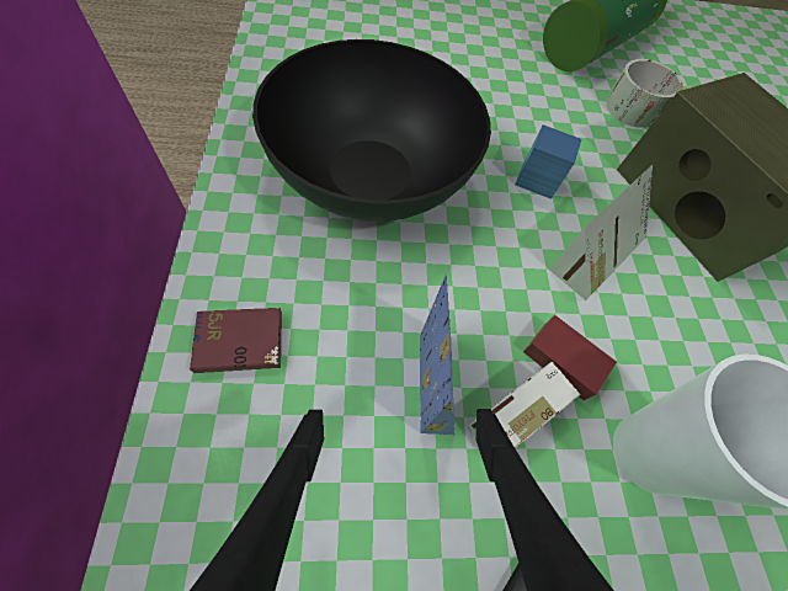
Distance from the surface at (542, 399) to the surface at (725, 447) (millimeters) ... 89 millimeters
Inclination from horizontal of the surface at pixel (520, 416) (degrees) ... 0°
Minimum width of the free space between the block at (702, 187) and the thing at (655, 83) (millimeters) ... 34 millimeters
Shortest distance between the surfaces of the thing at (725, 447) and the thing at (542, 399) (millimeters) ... 35 millimeters
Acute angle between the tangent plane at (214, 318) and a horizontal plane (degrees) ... 1°
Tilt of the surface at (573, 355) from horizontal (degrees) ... 0°
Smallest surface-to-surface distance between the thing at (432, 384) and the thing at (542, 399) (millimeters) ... 9 millimeters
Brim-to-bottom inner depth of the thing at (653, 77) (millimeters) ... 33 millimeters
